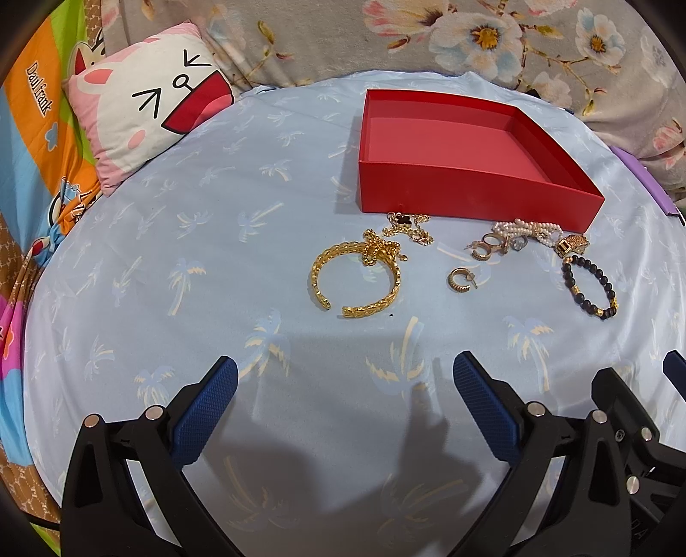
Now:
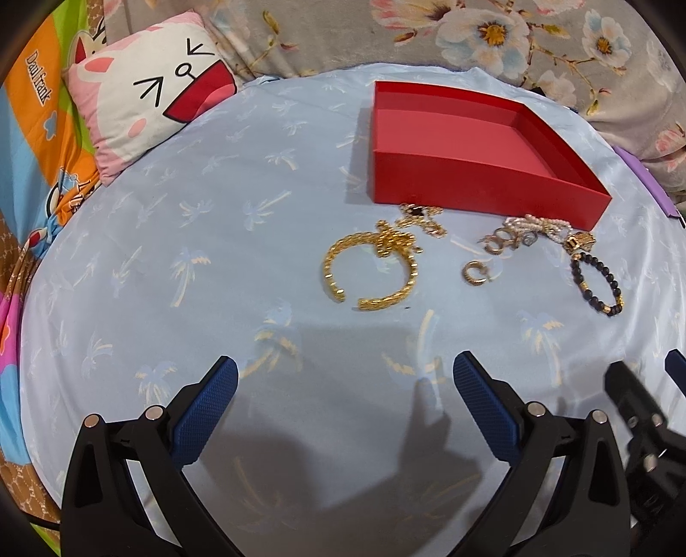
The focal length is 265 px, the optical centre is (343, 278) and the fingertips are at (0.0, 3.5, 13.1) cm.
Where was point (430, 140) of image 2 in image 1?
[422, 147]
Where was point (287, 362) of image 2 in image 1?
[275, 367]
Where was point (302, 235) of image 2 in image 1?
[292, 245]
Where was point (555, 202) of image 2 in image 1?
[547, 205]
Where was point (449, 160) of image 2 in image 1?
[438, 168]
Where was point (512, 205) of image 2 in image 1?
[502, 210]
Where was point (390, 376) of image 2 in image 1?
[374, 382]
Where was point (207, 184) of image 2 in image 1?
[204, 195]
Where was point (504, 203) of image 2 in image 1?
[494, 209]
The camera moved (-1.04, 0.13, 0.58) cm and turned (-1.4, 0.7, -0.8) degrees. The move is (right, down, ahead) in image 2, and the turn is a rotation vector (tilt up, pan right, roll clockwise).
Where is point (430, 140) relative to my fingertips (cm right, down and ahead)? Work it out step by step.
Match in image 1: (422, 147)
Lens distortion: too large to triangulate
Estimated depth ~ 27.4 cm
Right of the camera ~ 10.5 cm
Down from the camera ~ -16.6 cm
From the fingertips = (right, down, depth) - fingertips = (10.5, -16.6, 27.4) - (0.0, 3.5, 13.1) = (10.5, -20.1, 14.3) cm
Between the fingers? no
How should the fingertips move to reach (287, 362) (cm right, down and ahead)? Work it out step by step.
Match in image 1: (275, 367)
Lens distortion: too large to triangulate
Estimated depth ~ 14.1 cm
Right of the camera ~ -3.1 cm
Down from the camera ~ 4.7 cm
From the fingertips = (right, down, depth) - fingertips = (-3.1, 4.7, 14.1) - (0.0, 3.5, 13.1) = (-3.1, 1.2, 1.0) cm
Between the fingers? maybe
